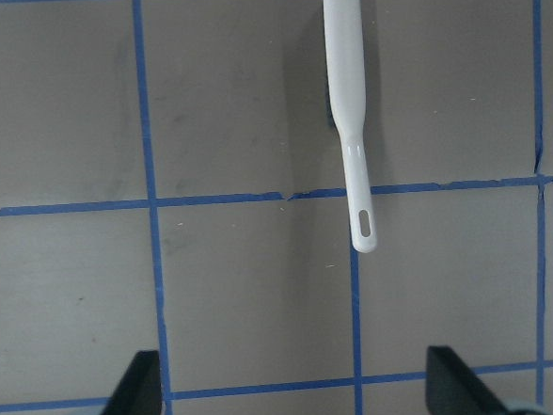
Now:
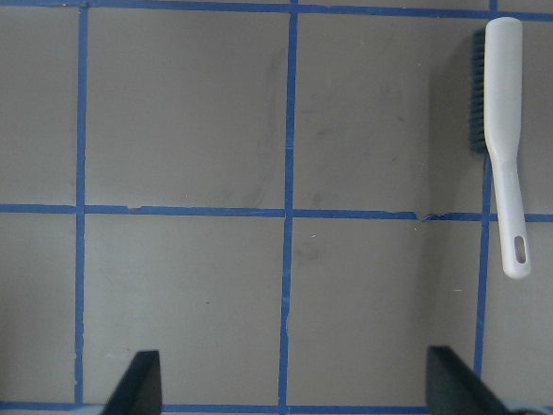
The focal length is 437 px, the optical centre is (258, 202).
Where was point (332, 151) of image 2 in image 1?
[190, 137]
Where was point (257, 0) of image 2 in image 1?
out of view
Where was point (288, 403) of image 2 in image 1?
[172, 390]
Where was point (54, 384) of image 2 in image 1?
out of view
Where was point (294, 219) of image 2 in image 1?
[159, 209]
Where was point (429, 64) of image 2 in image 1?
[280, 41]
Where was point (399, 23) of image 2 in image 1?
[246, 0]
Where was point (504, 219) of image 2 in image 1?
[350, 194]
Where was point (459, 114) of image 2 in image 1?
[315, 89]
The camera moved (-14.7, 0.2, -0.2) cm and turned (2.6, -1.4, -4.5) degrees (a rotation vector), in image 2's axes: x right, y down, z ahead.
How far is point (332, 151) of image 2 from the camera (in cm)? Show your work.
Same point in image 1: (190, 137)
Lens distortion: small
Without the rotation = (190, 137) rotated by (-2.6, 1.4, 4.5) degrees = (206, 153)
Parallax in x = 206 - 332 = -126 px
Pixels from centre = 206 - 258 = -52 px
Depth = (focal length × move right - pixels from centre × move ahead) / parallax = (437 × (-14.7) - (-52) × (-0.2)) / (-126) = (-6423.9 - 10.4) / (-126) = -6434.3 / (-126) = 51.1 cm
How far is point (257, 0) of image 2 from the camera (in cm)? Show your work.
Same point in image 1: out of view, so can't triangulate
Estimated depth ≈ 49.9 cm
